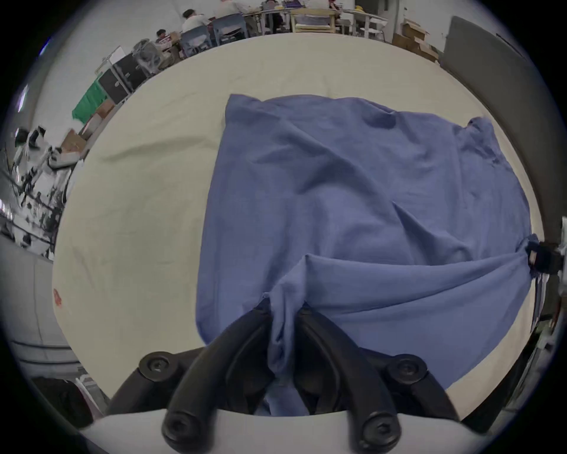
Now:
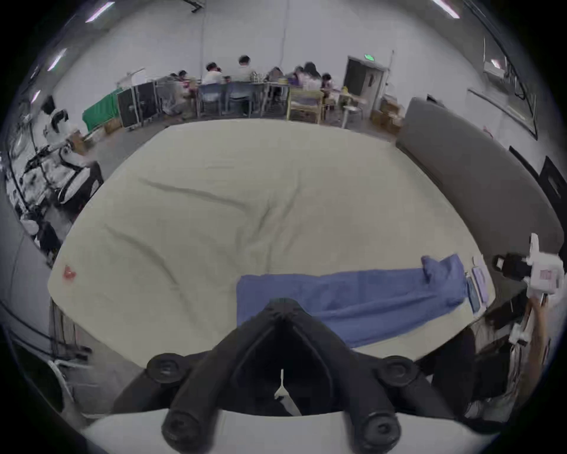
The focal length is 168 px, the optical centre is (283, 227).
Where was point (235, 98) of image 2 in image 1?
[226, 34]
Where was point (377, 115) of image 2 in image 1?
[401, 40]
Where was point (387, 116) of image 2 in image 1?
[413, 41]
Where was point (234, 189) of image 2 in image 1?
[200, 120]
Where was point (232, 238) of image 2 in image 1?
[184, 245]
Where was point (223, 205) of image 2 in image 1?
[174, 159]
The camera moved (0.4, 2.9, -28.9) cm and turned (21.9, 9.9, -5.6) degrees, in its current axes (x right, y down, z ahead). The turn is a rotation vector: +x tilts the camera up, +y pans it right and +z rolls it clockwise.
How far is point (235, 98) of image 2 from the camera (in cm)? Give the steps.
Same point in image 1: (226, 34)
Lens distortion: too large to triangulate
Depth: about 225.8 cm
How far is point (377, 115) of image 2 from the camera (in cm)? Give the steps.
Same point in image 1: (401, 40)
Lens distortion: too large to triangulate
Depth: about 421.6 cm
